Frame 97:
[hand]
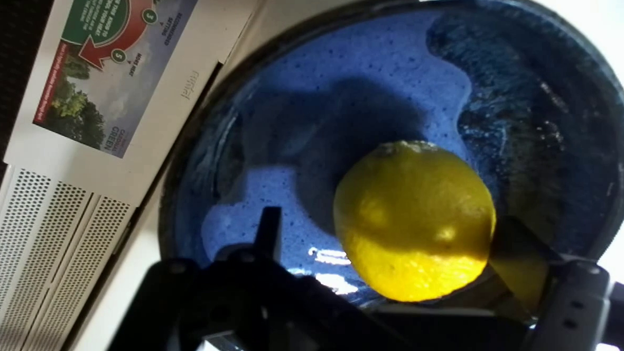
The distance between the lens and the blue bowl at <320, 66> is 155 mm.
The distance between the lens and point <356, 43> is 149 mm.
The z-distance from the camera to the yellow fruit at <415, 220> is 147 mm.
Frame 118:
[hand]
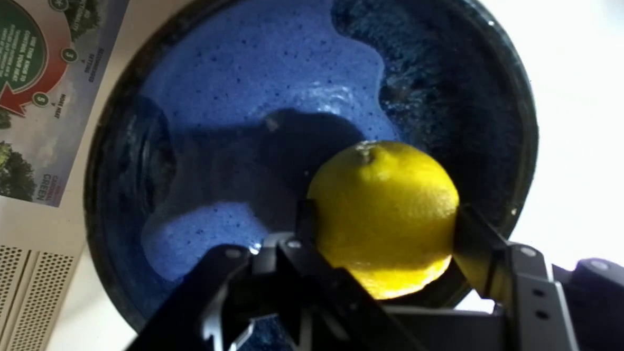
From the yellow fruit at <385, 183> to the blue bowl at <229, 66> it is 80 mm.
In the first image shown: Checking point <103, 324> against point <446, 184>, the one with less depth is point <446, 184>.
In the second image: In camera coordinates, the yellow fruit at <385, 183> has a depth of 151 mm.
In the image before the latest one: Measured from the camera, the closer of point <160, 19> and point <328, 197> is point <328, 197>.
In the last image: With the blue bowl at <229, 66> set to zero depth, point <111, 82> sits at 154 mm.
